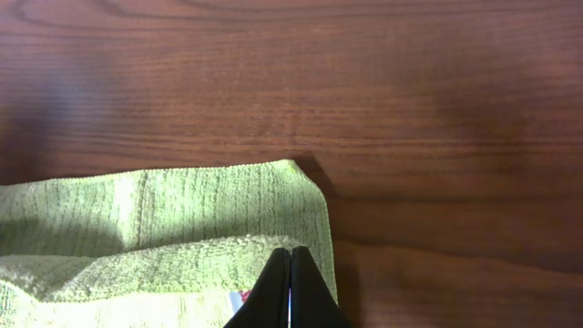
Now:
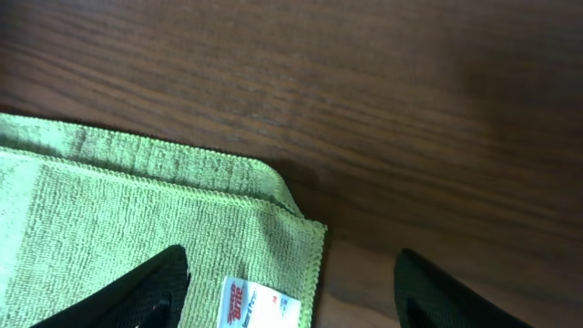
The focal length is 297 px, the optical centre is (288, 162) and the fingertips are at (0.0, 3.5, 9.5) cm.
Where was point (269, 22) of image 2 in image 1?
[262, 73]
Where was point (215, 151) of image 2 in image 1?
[244, 164]
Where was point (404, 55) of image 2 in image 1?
[360, 70]
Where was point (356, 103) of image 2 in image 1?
[336, 107]
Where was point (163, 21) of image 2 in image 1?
[189, 91]
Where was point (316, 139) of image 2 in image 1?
[315, 137]
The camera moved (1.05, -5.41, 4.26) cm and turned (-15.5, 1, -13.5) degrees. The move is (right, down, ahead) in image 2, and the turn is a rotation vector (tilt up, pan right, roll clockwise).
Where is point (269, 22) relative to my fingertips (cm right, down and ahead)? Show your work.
Same point in image 1: (262, 73)
Lens distortion: small
Corrected for the turn = (262, 73) rotated by (15.5, -1, 13.5) degrees = (288, -29)
Disparity in y = -29 - 22 = -51 px
Pixels from centre = -29 - 162 = -191 px
Depth = (focal length × move down - pixels from centre × move ahead) / disparity = (297 × (-5.41) - (-191) × 4.26) / (-51) = (-1606.77 - (-813.66)) / (-51) = -793.11 / (-51) = 15.6 cm
Right of the camera = (x - centre x) × depth / focal length = (269 - 288) × 15.6 / 297 = -1.0 cm
Down from the camera = (y - centre y) × depth / focal length = (22 - 162) × 15.6 / 297 = -7.4 cm
Offset = (right, down, depth) - fingertips = (-1.0, -7.4, 15.6) - (0.0, 3.5, 9.5) = (-1.0, -10.9, 6.1) cm
Between the fingers? no
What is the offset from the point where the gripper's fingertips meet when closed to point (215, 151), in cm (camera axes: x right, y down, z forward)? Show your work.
Same point in image 1: (244, 164)
Lens distortion: small
Corrected for the turn = (244, 164) rotated by (15.5, -1, 13.5) degrees = (247, 71)
Disparity in y = 71 - 151 = -80 px
Pixels from centre = 71 - 162 = -91 px
Depth = (focal length × move down - pixels from centre × move ahead) / disparity = (297 × (-5.41) - (-91) × 4.26) / (-80) = (-1606.77 - (-387.66)) / (-80) = -1219.11 / (-80) = 15.2 cm
Right of the camera = (x - centre x) × depth / focal length = (215 - 288) × 15.2 / 297 = -3.7 cm
Down from the camera = (y - centre y) × depth / focal length = (151 - 162) × 15.2 / 297 = -0.6 cm
Offset = (right, down, depth) - fingertips = (-3.7, -0.6, 15.2) - (0.0, 3.5, 9.5) = (-3.7, -4.1, 5.7) cm
Between the fingers? no
